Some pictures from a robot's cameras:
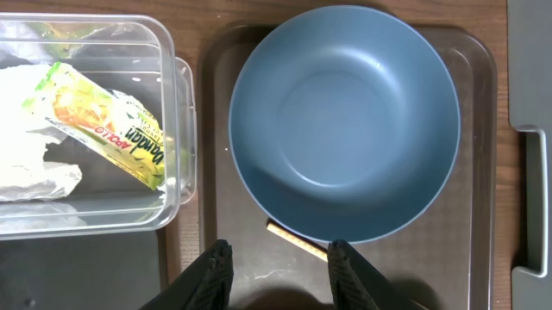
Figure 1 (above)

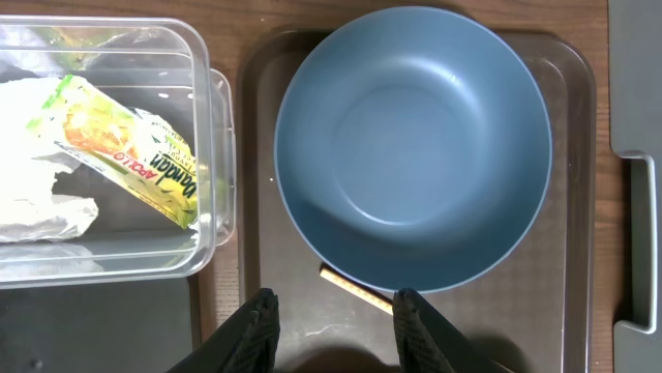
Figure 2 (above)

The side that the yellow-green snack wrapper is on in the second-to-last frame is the left.
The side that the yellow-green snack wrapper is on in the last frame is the left.
